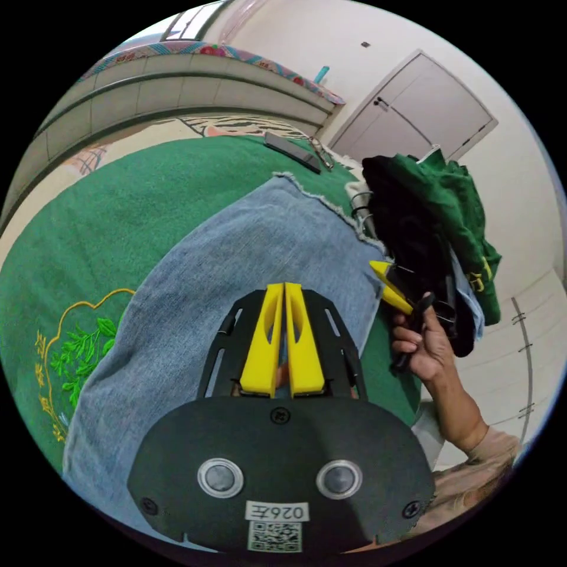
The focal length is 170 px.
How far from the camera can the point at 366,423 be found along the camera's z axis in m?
0.042

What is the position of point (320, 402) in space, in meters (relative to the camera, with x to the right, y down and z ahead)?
(0.012, 0.041, 0.051)

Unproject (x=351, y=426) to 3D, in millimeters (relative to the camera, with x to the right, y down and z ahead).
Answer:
(22, 47, 42)

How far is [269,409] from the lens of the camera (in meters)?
0.049

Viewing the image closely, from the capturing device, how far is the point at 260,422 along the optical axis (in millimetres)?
44

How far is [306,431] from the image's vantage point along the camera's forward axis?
0.139 feet

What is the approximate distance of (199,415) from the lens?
43 millimetres

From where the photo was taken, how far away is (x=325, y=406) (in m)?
0.049

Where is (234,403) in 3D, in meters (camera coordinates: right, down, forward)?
(-0.018, 0.041, 0.049)

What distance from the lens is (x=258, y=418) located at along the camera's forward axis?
1.80 inches

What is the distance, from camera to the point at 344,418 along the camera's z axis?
0.148ft

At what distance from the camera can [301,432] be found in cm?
4.2
